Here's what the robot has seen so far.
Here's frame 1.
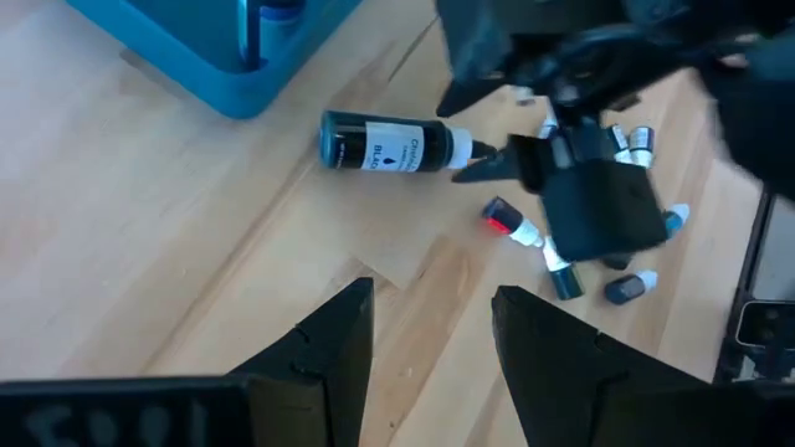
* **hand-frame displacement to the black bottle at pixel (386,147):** 1.9 centimeters left, then 1.9 centimeters up, then 14.5 centimeters forward
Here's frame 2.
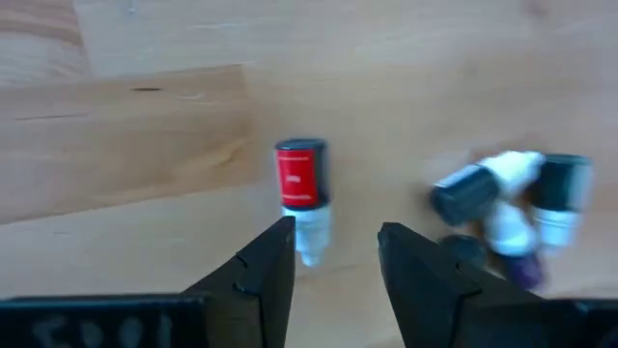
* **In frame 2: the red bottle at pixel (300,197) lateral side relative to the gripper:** left
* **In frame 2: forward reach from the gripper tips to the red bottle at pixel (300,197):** 0.8 centimeters
